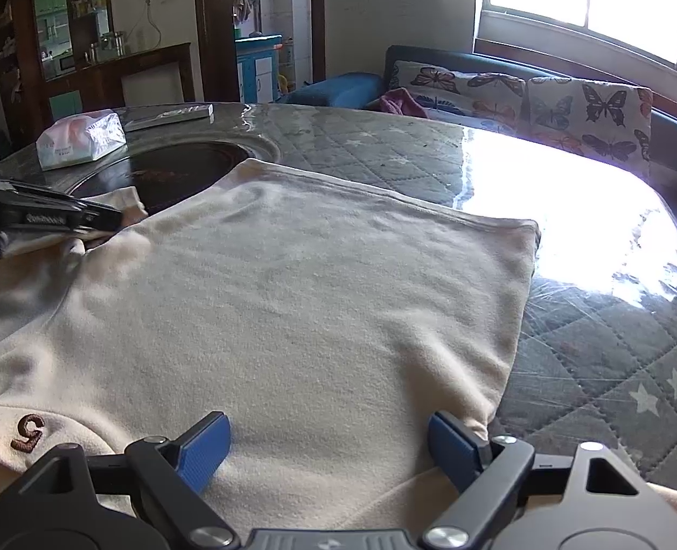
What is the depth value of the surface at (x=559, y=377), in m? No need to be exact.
I'd say 0.19m.

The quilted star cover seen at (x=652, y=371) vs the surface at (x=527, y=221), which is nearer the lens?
The quilted star cover seen at (x=652, y=371).

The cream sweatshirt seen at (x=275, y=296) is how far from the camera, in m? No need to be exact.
It's about 0.23m away.

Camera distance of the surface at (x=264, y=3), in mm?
It's roughly 3646mm from the lens.

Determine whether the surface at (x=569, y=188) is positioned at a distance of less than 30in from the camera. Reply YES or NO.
YES.

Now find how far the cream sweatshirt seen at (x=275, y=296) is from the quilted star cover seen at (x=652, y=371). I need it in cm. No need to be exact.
Best guess: 24cm.

